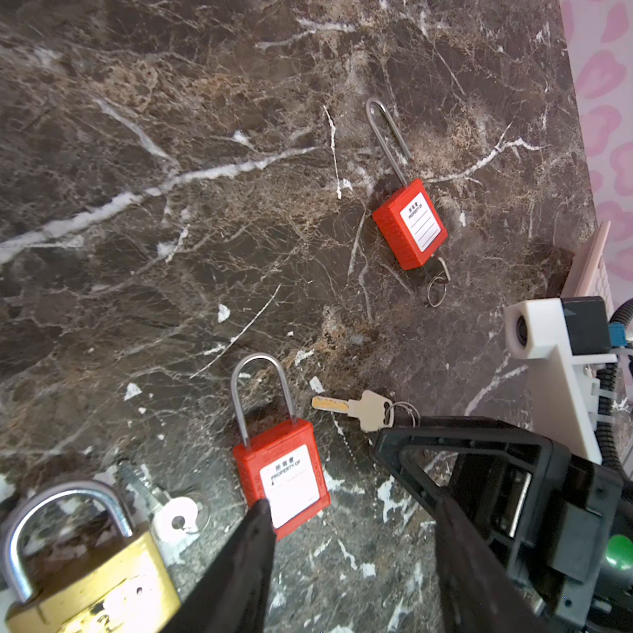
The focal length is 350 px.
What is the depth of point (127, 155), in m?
0.163
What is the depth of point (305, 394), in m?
0.211
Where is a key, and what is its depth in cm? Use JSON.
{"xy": [371, 407], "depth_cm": 22.7}
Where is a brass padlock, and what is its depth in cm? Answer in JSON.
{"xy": [110, 592], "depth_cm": 14.0}
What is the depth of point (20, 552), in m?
0.131
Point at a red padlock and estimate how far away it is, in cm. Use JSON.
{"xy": [279, 464], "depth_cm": 17.8}
